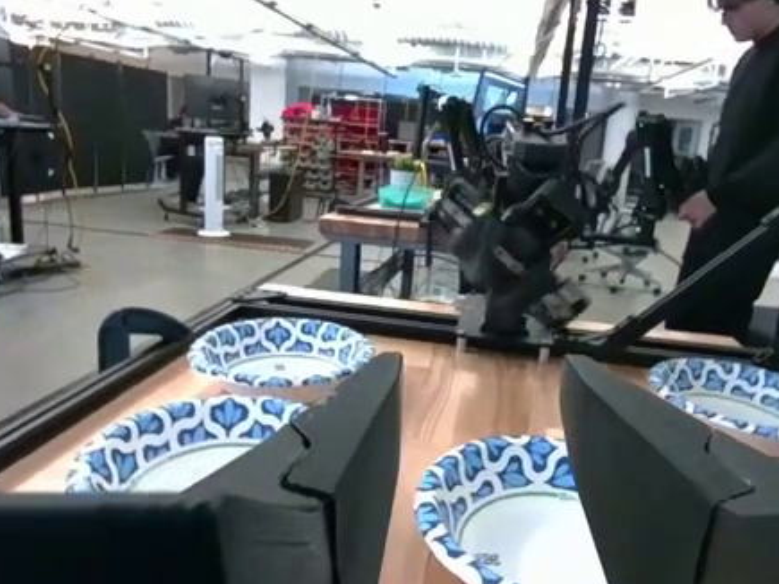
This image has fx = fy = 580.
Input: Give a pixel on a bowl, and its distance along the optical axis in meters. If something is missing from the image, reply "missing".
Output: (507, 520), 0.417 m
